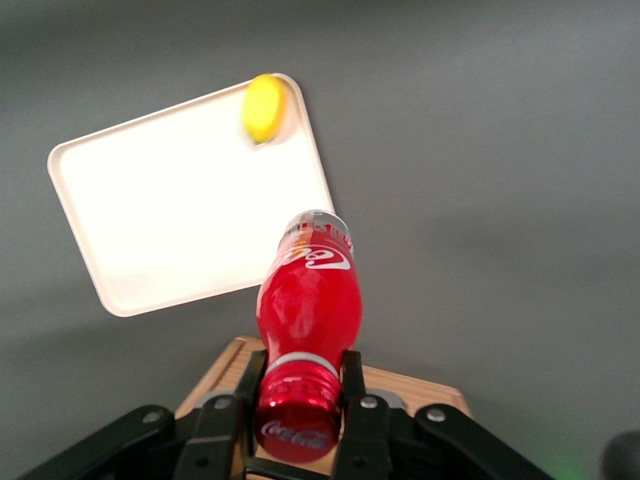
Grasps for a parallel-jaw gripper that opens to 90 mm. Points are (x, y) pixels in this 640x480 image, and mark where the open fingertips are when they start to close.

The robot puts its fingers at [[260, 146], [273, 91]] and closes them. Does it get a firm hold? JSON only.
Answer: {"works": false, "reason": "finger_hits_object"}

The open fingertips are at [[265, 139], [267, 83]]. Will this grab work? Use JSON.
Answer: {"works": false, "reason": "too_narrow"}

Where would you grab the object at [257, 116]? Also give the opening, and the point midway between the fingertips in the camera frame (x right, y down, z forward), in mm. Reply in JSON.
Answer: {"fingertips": [[240, 104], [292, 118]], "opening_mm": 69, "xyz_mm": [-75, -165, 493]}

